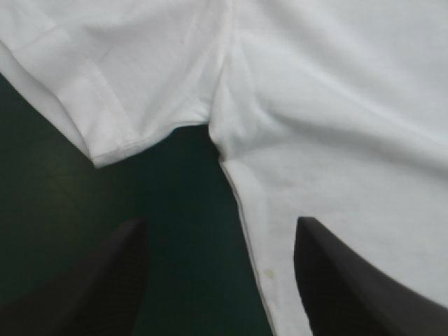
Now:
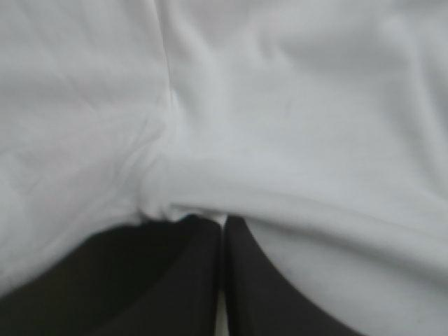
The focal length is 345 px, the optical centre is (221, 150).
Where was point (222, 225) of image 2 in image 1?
on the gripper
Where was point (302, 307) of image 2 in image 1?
on the gripper
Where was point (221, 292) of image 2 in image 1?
on the gripper
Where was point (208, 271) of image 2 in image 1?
on the gripper
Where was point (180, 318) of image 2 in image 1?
on the gripper
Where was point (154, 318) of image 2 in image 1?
on the gripper
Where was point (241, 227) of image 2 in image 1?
on the gripper
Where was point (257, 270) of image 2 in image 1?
on the gripper
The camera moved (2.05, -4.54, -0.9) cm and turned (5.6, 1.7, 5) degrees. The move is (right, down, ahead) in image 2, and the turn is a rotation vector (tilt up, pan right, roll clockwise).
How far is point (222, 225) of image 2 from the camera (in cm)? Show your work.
In image 1: it moves with the camera, so can't triangulate
Estimated depth: about 10.9 cm
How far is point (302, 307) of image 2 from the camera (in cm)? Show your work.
In image 1: it moves with the camera, so can't triangulate
Estimated depth: about 6.8 cm
